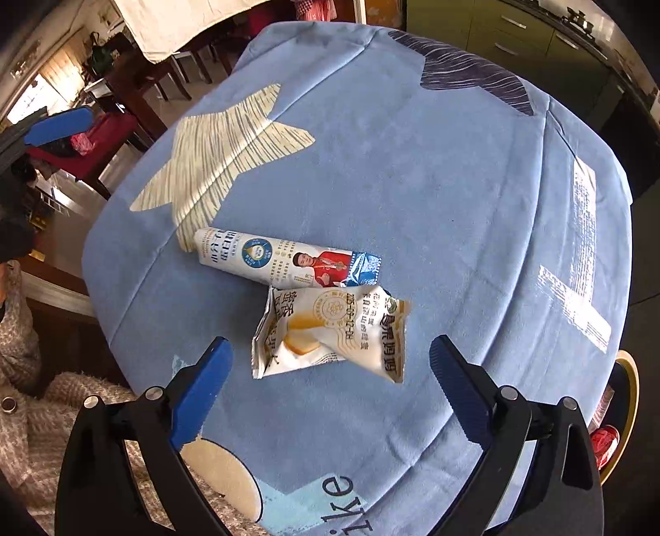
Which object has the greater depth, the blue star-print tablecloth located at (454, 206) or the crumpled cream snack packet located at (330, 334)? The blue star-print tablecloth
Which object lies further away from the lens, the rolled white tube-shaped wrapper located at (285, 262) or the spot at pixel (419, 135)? The spot at pixel (419, 135)
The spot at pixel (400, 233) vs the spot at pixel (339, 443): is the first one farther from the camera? Yes
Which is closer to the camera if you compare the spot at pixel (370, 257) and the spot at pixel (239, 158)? The spot at pixel (370, 257)
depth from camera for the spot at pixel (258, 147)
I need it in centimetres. 21.4 centimetres
